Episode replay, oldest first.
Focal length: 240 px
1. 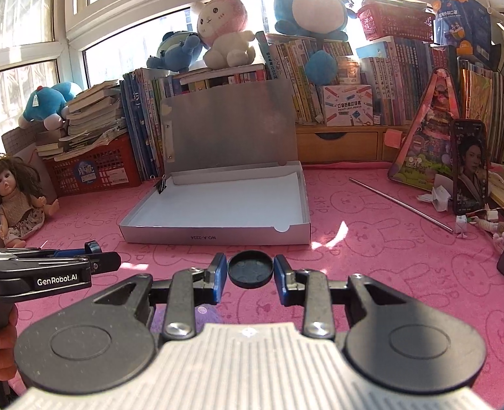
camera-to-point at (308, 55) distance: 492mm
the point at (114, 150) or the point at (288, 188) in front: the point at (288, 188)
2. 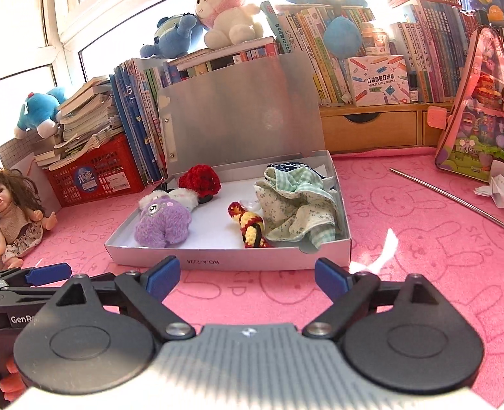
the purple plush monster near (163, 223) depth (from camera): 299mm
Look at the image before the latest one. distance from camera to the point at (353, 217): 361mm
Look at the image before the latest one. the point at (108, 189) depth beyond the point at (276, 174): 101mm
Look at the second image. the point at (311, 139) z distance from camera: 400mm
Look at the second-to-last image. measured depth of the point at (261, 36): 469mm
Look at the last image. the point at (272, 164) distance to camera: 412mm
